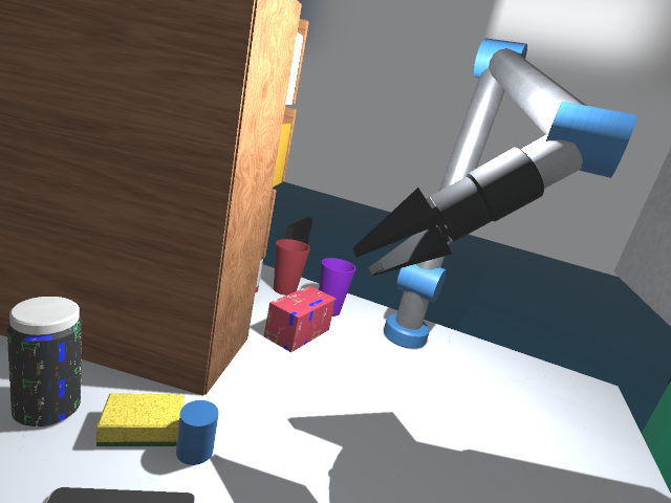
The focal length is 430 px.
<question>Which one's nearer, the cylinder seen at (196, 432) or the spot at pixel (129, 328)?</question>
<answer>The nearer one is the cylinder seen at (196, 432).</answer>
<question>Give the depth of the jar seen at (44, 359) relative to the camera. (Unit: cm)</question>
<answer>Somewhere near 48.9 cm.</answer>
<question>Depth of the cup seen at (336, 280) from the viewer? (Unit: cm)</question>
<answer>89.9 cm, roughly.</answer>
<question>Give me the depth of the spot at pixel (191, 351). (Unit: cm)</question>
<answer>That's 61.0 cm.</answer>
